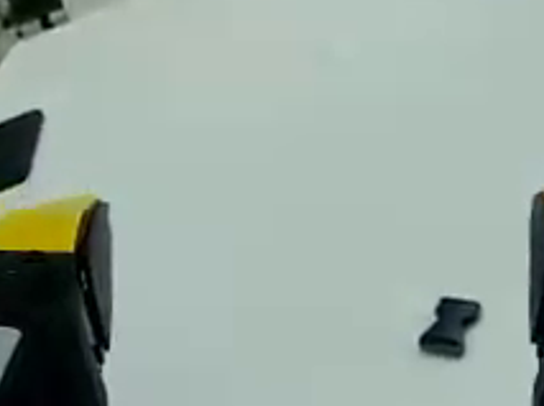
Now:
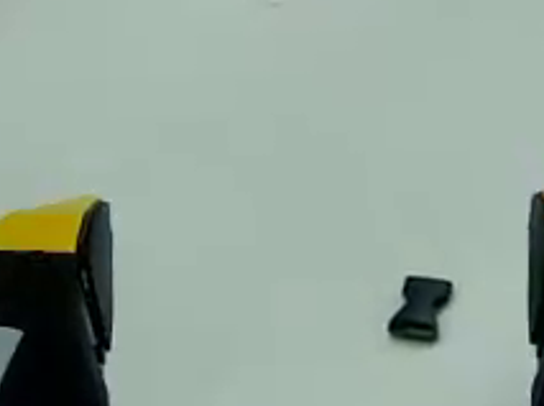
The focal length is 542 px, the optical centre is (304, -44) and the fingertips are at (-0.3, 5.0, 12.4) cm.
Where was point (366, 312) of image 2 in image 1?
[396, 331]
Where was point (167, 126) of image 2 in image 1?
[221, 161]
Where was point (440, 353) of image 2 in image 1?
[466, 367]
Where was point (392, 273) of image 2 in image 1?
[422, 297]
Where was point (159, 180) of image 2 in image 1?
[199, 207]
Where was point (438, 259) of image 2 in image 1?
[468, 283]
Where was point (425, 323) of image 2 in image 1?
[453, 339]
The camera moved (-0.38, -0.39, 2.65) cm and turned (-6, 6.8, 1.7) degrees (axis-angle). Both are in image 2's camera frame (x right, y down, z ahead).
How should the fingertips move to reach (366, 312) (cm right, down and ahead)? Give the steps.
Same point in image 1: (396, 331)
Lens distortion: too large to triangulate
Estimated depth ≈ 18.6 cm
Right of the camera ≈ 2.5 cm
Down from the camera ≈ 14.6 cm
Offset = (right, down, depth) - fingertips = (2.5, 14.6, 18.6) - (-0.3, 5.0, 12.4) = (2.8, 9.6, 6.2) cm
Would closing now pinch that exact spot? no
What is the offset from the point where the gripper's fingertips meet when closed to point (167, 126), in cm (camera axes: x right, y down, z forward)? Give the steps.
Same point in image 1: (221, 161)
Lens distortion: too large to triangulate
Estimated depth ≈ 35.1 cm
Right of the camera ≈ -9.4 cm
Down from the camera ≈ 11.6 cm
Offset = (right, down, depth) - fingertips = (-9.4, 11.6, 35.1) - (-0.3, 5.0, 12.4) = (-9.1, 6.6, 22.7) cm
Would closing now pinch that exact spot? no
